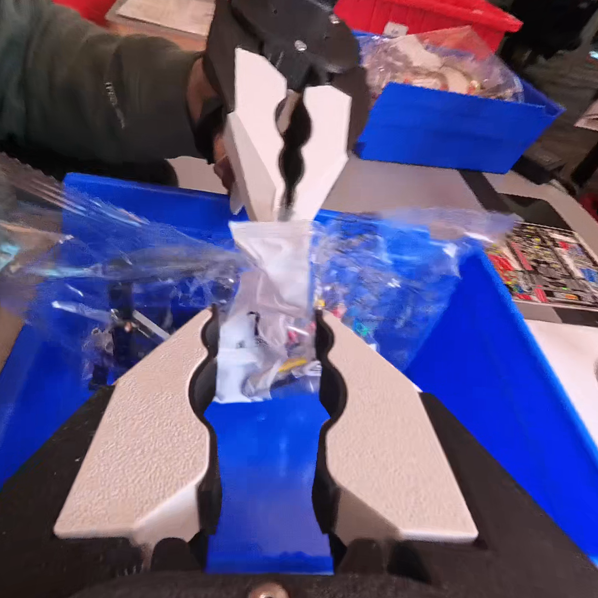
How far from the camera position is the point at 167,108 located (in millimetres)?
314

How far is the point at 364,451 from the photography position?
0.074 m

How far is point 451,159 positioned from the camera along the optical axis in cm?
62.0

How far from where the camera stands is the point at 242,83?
185 millimetres

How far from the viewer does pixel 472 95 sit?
1.937 ft

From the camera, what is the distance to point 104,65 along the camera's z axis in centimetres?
31.9

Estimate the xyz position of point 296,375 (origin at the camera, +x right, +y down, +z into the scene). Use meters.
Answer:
(-0.002, 0.035, 0.159)

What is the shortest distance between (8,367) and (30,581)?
0.180 meters

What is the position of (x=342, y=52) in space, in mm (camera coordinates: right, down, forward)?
(21, -130, 223)

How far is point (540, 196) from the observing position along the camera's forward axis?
636mm

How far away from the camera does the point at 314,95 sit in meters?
0.203

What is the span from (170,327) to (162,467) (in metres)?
0.085

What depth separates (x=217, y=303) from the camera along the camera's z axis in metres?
0.142

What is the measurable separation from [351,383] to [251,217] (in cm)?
10.1

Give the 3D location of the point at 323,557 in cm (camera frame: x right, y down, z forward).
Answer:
(1.1, 12.6, 16.5)

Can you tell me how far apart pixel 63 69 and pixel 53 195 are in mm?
260

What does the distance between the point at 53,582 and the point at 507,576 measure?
0.069m
